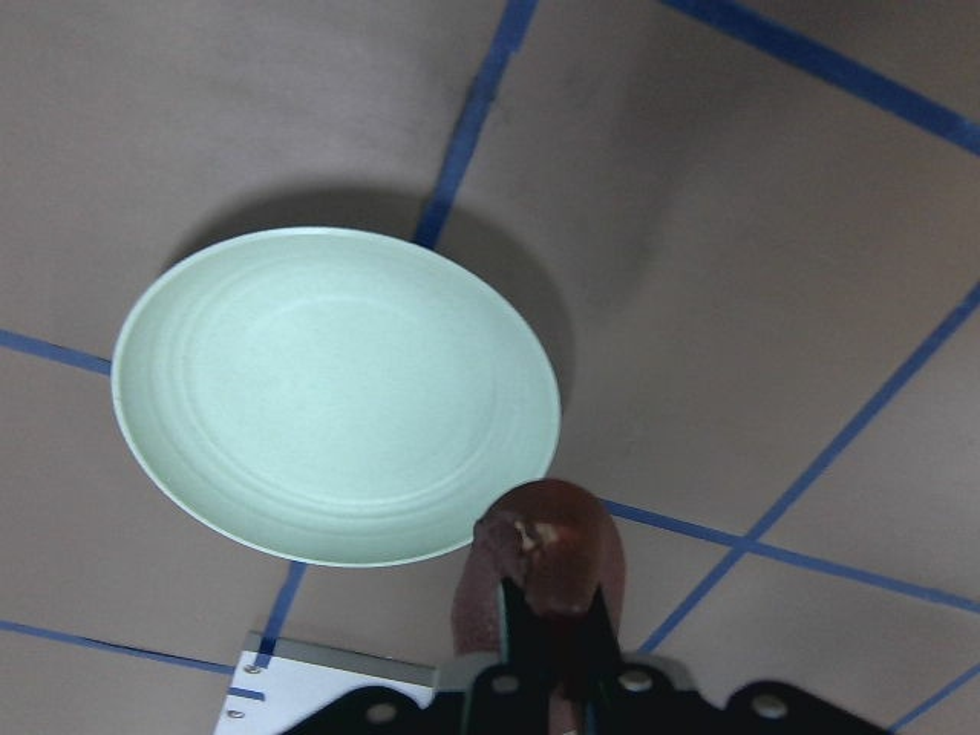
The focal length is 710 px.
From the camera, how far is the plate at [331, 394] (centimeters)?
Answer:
34.5 cm
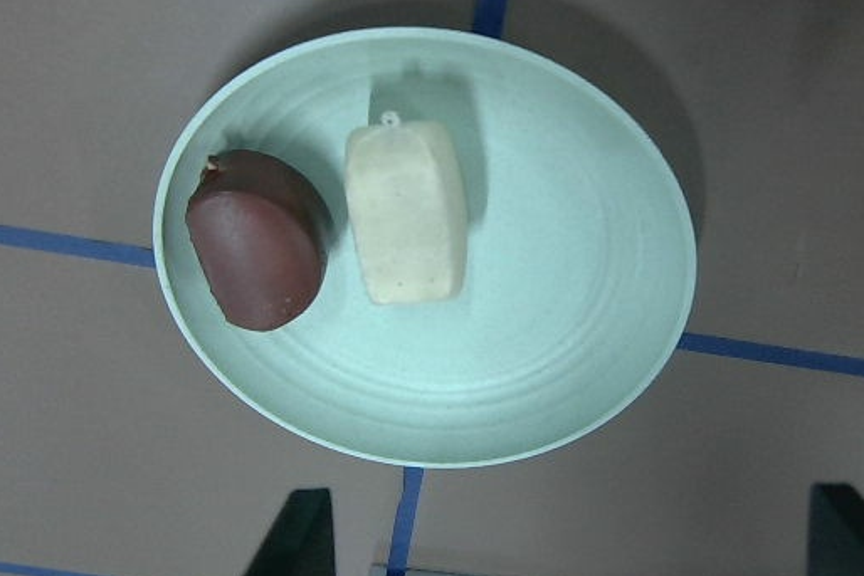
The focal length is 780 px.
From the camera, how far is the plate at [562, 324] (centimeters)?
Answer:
32.5 cm
